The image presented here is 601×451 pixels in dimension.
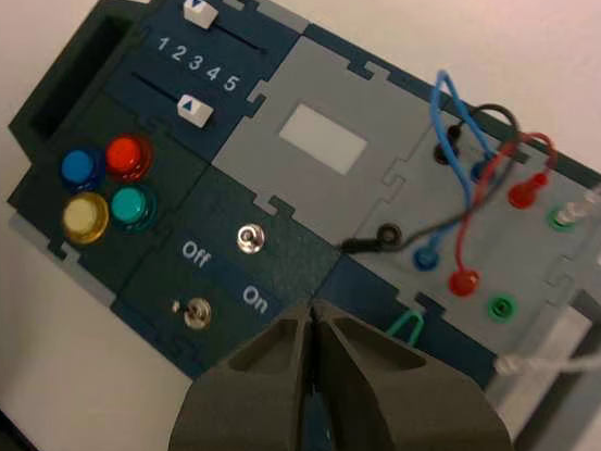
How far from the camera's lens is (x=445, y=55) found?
36.0cm

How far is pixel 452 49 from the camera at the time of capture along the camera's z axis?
36.0 cm

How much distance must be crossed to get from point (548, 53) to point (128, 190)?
31.2 cm

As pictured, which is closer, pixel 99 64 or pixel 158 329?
pixel 158 329

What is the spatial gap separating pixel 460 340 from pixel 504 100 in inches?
7.77

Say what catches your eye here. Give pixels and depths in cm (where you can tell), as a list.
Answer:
- white rectangle (322, 139): 27.5 cm
- green dial (405, 329)

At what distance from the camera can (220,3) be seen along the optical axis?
0.999 feet

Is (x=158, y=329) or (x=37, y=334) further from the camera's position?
(x=37, y=334)

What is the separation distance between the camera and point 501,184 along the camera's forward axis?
24.6 cm

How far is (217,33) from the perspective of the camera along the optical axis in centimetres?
30.0

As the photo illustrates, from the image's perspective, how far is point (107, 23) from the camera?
1.060 ft

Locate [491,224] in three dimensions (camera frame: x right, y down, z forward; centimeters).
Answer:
(10.1, 0.0, 24.7)

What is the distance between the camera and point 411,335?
0.755ft

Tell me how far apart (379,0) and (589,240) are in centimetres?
25.1

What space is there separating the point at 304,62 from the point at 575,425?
0.244 m

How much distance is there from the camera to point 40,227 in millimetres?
295

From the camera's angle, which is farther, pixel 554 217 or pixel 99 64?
pixel 99 64

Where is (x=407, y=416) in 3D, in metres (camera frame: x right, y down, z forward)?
(0.017, 0.030, 0.072)
